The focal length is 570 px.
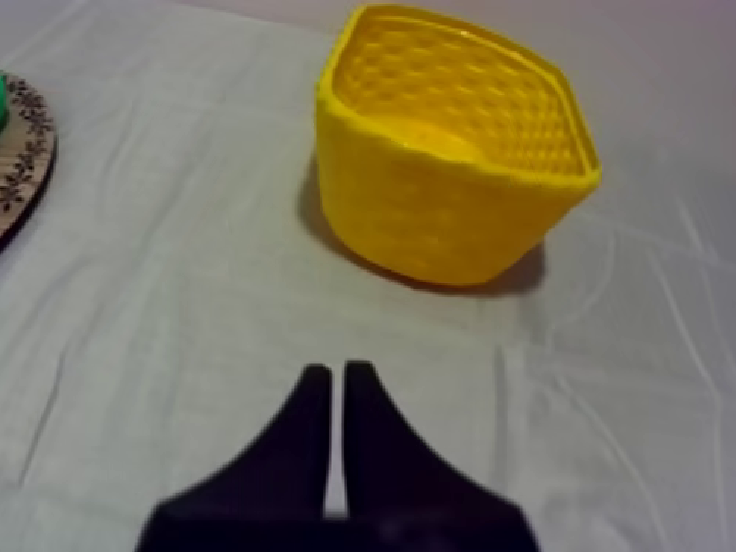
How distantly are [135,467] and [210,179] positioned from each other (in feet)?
0.702

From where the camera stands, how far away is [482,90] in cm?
46.4

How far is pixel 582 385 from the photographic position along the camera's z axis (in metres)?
0.348

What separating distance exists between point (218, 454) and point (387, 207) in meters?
0.161

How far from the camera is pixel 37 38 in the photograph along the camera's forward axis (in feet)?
1.548

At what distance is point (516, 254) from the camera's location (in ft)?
1.153

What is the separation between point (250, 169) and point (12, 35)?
333mm

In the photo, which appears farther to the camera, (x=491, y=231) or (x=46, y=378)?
(x=491, y=231)

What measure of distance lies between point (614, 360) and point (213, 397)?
0.267 metres

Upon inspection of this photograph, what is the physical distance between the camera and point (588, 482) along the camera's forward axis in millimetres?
300

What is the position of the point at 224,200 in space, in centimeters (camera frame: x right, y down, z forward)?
(-9.7, -5.1, 37.7)

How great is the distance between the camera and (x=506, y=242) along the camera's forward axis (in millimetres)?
334

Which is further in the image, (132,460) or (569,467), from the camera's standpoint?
(569,467)

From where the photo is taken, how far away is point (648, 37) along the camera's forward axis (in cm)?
56.2

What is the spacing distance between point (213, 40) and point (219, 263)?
30.4 centimetres

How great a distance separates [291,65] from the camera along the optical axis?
1.723 feet

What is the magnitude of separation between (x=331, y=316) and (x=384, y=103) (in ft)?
0.735

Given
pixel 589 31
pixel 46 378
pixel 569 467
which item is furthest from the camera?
pixel 589 31

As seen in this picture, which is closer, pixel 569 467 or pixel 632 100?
pixel 569 467

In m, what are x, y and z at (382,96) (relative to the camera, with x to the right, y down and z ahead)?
(0.013, -0.153, 0.471)

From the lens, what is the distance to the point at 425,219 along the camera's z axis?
0.318m

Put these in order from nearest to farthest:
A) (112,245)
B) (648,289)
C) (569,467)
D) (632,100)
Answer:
(569,467) < (112,245) < (648,289) < (632,100)

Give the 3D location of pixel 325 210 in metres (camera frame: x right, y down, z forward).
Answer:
(-0.027, -0.042, 0.367)
